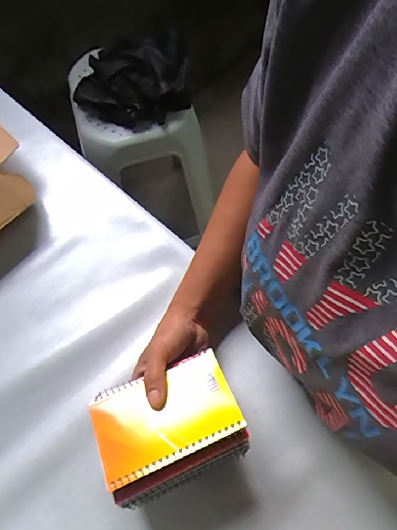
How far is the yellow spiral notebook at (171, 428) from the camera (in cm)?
37.4
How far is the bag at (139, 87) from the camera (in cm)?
89.8
